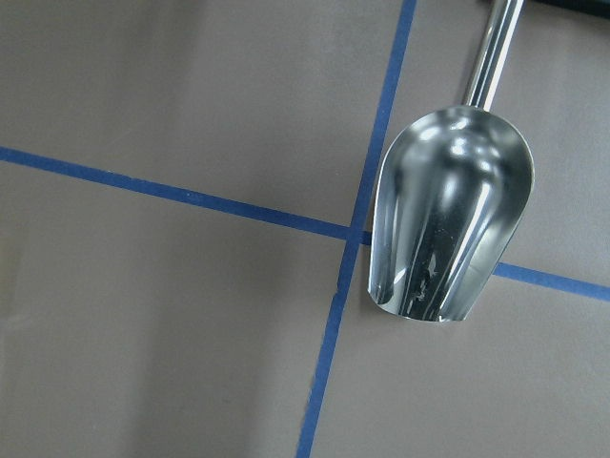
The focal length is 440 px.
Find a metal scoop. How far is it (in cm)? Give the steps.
Pixel: (456, 178)
Opposite edges: (404, 130), (529, 193)
Apparent size = sqrt((529 - 404)^2 + (193 - 130)^2) = 140 px
Actual size ≈ 9.0 cm
Distance = focal length * actual size / apparent size = 440 * 9.0 / 140 = 28.3 cm
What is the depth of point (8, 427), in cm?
32.3
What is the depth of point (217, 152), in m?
0.33
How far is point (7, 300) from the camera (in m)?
0.33
